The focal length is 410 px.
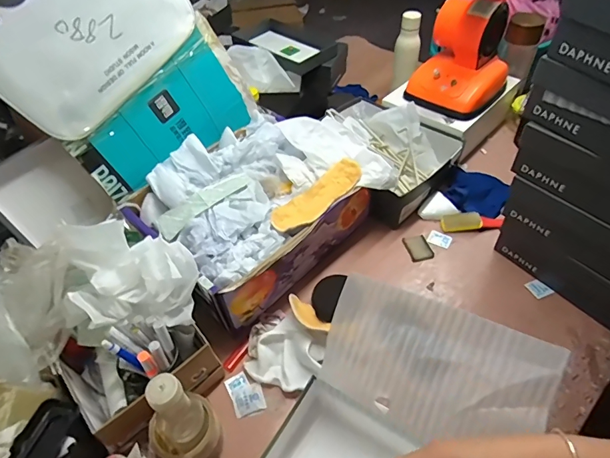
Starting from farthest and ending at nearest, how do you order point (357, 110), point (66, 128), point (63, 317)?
point (357, 110) → point (66, 128) → point (63, 317)

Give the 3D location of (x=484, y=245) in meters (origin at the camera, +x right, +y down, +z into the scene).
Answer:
(0.361, 0.034, 0.831)

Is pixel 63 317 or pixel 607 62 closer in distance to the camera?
pixel 607 62

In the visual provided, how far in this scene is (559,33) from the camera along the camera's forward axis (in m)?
0.54

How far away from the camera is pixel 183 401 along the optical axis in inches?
20.66

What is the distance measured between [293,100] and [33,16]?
24.66 inches

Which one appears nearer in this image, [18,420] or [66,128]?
[18,420]

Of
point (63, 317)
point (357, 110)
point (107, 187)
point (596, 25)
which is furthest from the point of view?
point (357, 110)

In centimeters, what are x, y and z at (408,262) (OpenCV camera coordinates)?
(20.5, 6.7, 81.7)

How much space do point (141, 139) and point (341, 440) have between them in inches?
24.12

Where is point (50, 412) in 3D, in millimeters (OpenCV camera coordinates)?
(-329, 237, 533)

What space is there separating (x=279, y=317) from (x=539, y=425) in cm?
42.8

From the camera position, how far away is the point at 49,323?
1.954ft

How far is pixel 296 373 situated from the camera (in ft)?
2.20

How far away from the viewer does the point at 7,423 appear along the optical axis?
524 millimetres

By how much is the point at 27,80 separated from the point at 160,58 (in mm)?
217

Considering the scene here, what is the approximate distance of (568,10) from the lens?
515mm

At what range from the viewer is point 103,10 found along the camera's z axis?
2.179 ft

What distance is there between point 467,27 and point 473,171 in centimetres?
31.3

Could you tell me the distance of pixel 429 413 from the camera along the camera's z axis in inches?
20.10

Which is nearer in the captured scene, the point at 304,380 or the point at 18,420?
the point at 18,420

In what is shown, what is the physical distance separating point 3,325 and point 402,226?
69.8 centimetres

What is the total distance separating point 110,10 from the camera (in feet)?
2.20
